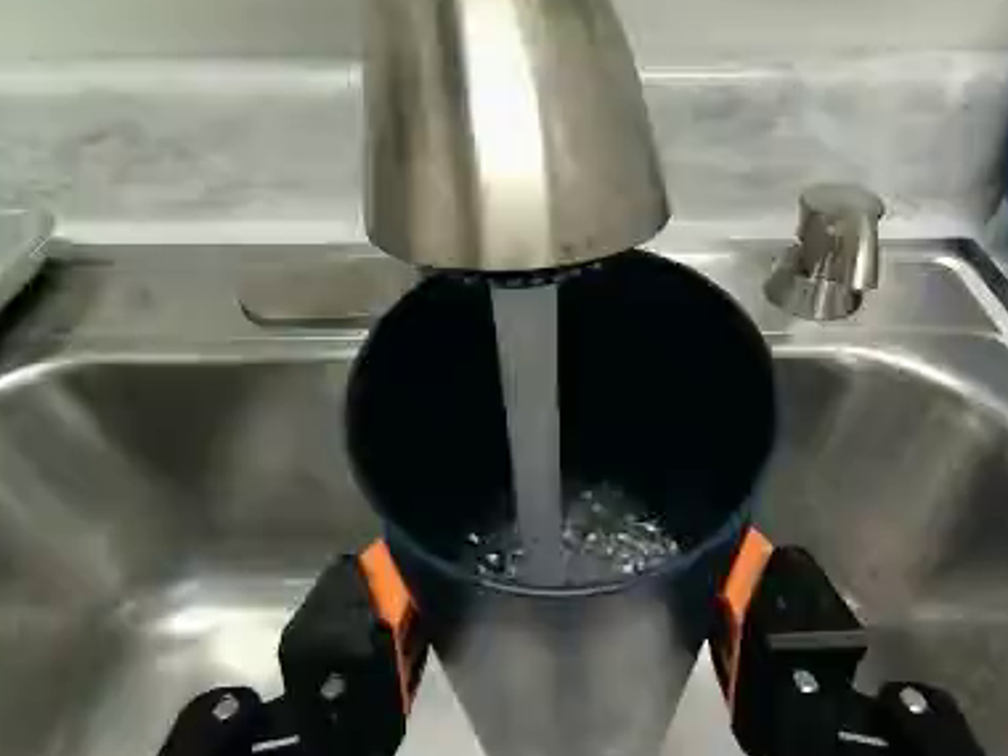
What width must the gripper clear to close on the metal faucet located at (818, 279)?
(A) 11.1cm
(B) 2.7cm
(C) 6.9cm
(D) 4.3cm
D
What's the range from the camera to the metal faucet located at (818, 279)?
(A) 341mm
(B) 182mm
A
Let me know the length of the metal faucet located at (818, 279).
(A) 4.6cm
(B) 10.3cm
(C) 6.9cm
C
